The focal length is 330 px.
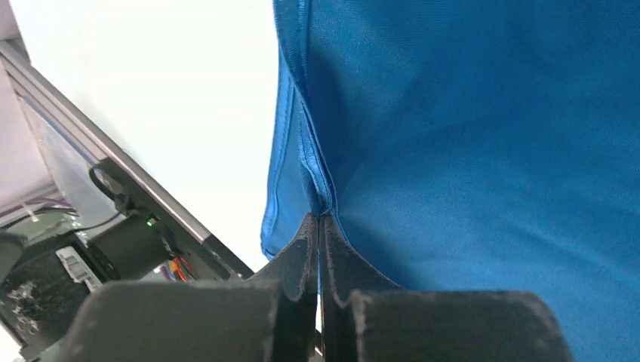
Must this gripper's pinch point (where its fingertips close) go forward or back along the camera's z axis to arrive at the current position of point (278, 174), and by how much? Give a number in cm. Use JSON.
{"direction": "forward", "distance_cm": 4.8}

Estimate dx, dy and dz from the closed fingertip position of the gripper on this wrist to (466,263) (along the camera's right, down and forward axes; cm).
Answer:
(7.2, 2.3, 0.9)

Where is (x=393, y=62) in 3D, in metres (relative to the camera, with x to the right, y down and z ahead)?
(0.028, -0.047, 0.127)

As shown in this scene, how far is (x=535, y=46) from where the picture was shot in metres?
0.100

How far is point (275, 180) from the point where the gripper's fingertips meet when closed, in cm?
6.1

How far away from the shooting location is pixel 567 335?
0.146 m

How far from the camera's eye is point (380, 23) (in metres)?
0.122

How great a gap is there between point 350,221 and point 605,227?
4.23 inches

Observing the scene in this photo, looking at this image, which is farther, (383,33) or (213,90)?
(213,90)

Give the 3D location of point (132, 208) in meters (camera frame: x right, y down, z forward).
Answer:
(-0.207, 0.030, 0.352)

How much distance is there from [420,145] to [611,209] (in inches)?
2.70

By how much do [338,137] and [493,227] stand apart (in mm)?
80

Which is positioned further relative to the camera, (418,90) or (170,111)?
(170,111)

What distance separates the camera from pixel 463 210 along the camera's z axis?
0.471 ft

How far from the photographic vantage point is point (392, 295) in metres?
0.033

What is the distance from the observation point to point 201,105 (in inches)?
8.58

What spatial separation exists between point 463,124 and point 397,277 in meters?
0.101

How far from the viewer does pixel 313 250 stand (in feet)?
0.326

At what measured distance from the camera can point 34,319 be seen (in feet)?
0.826

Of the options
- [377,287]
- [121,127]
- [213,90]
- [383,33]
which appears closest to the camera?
[377,287]

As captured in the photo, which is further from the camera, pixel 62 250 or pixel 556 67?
pixel 62 250

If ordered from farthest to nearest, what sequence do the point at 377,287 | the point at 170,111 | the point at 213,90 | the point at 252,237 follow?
1. the point at 252,237
2. the point at 170,111
3. the point at 213,90
4. the point at 377,287

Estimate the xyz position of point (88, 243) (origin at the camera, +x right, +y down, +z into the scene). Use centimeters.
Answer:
(-22.1, 5.9, 30.4)

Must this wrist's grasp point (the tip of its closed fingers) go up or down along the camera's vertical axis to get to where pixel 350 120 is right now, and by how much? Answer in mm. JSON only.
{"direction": "up", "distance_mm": 45}

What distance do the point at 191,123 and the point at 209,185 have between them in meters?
0.054

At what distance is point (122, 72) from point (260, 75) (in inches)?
6.03

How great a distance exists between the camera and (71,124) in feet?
1.243
